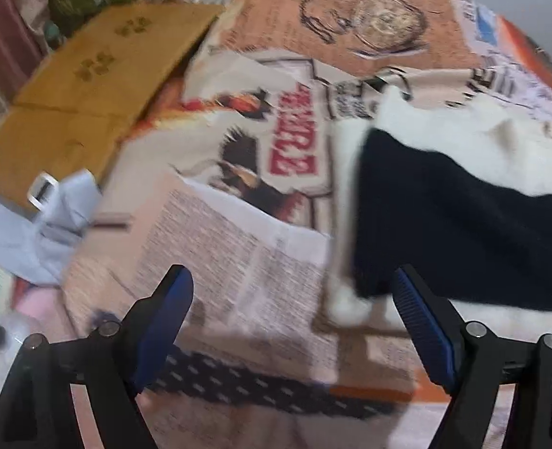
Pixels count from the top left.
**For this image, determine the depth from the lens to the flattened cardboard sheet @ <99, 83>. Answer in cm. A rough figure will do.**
37 cm.

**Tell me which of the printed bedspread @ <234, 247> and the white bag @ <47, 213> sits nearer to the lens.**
The printed bedspread.

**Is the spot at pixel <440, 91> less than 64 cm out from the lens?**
Yes.

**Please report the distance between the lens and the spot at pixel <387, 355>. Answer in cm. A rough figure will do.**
16 cm.

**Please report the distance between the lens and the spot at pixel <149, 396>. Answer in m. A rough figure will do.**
0.15 m.

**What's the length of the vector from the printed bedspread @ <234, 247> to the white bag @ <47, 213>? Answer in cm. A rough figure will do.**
22 cm.

